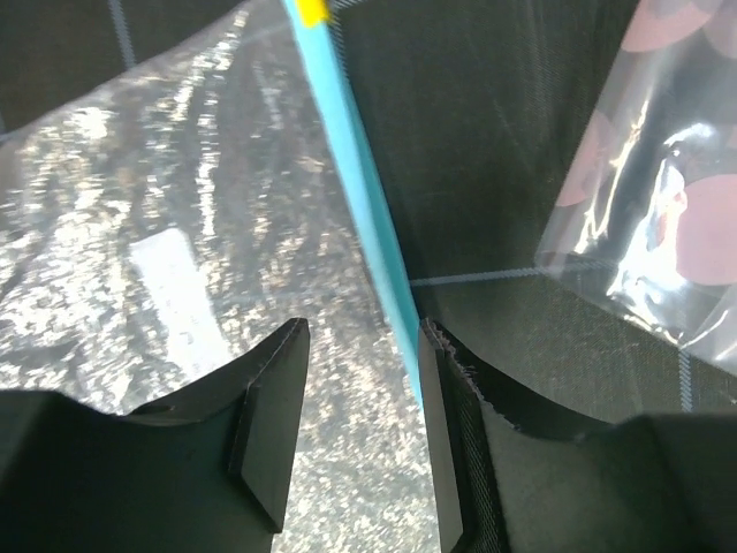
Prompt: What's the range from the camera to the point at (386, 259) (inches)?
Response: 7.0 inches

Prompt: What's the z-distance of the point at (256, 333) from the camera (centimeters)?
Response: 22.0 centimeters

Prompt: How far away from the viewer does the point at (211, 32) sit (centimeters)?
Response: 18.9 centimeters

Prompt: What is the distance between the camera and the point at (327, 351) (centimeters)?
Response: 20.6 centimeters

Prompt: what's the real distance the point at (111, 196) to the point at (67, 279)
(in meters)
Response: 0.069 meters

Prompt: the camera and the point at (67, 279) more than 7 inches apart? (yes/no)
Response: Yes

